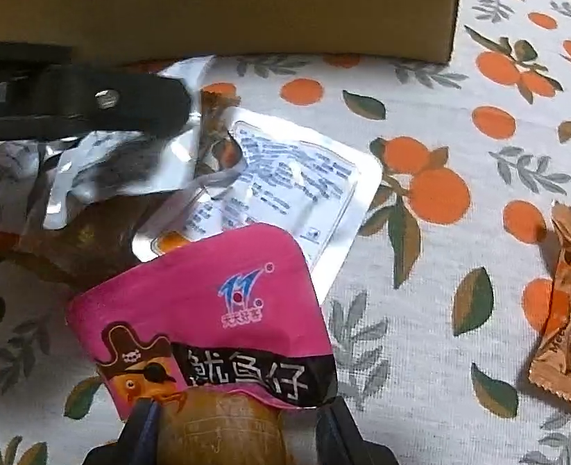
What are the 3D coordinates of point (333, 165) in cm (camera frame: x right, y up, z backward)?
(1.9, 2.6, -16.5)

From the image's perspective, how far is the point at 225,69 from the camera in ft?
0.71

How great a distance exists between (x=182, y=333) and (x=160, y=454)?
0.03 meters

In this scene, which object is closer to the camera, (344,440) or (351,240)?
(344,440)

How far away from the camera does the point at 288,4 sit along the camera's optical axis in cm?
18.2

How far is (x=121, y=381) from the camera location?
0.11m

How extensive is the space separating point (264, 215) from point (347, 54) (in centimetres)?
11.6

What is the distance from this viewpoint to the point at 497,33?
212mm

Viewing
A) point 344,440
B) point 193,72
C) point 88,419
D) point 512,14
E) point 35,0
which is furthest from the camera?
point 512,14

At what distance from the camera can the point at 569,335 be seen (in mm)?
113

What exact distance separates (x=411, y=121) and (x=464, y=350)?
0.10 m

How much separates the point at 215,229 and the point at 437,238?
8.0 cm

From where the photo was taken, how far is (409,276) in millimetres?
144

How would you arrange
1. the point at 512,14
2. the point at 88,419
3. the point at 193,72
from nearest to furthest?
the point at 88,419 < the point at 193,72 < the point at 512,14

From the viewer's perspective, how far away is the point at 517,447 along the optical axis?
109 mm

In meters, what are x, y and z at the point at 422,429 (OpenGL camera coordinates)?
(0.044, -0.059, -0.117)

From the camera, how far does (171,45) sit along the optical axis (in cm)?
21.5

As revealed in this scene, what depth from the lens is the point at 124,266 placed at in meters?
0.14

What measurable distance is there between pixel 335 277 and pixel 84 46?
198 mm

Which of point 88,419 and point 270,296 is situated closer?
point 270,296

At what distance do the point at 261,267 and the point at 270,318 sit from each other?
0.01m

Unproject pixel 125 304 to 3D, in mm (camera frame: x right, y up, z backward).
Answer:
(-42, -18, -106)
